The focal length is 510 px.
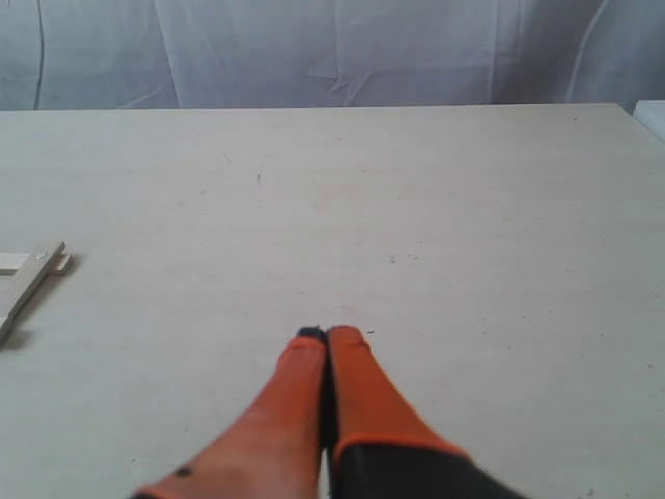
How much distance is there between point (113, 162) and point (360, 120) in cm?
28.9

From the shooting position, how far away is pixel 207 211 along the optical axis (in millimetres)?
473

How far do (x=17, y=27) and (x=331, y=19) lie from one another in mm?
461

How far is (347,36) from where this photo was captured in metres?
0.720

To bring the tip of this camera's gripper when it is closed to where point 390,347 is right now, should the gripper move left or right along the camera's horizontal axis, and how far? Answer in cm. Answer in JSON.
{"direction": "right", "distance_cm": 3.9}

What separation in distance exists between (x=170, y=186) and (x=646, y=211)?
1.454ft

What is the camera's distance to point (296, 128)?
61.9 cm

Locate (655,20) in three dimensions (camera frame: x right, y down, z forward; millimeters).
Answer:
(431, -276, 687)

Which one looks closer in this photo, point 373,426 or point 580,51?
point 373,426

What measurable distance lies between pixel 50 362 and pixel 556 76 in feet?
2.334

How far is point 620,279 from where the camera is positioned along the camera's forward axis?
15.23 inches

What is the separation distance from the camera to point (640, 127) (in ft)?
1.969

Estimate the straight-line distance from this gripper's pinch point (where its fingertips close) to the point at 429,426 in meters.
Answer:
0.197

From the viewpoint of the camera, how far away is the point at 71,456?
28.1 centimetres

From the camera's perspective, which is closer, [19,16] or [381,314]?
[381,314]

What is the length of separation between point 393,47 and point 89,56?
45.0 centimetres

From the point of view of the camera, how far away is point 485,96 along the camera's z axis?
2.489ft

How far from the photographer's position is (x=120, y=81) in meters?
0.793

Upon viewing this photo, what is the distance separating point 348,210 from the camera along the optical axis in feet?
1.542

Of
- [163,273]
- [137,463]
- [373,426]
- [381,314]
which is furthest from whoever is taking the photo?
[163,273]

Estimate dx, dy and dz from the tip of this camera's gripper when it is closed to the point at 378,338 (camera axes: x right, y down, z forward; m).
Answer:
(0.033, 0.043, 0.224)

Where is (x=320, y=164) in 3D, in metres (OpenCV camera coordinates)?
(-0.011, -0.067, 0.543)

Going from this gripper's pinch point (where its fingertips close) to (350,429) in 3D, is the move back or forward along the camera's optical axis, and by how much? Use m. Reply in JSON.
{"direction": "back", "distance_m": 0.044}

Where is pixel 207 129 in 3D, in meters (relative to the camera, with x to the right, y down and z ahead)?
(-0.150, -0.119, 0.621)

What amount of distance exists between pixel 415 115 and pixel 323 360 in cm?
57.7

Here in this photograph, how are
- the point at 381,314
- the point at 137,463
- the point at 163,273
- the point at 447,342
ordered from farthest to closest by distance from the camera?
the point at 163,273
the point at 381,314
the point at 447,342
the point at 137,463

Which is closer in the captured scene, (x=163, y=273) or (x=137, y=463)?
(x=137, y=463)
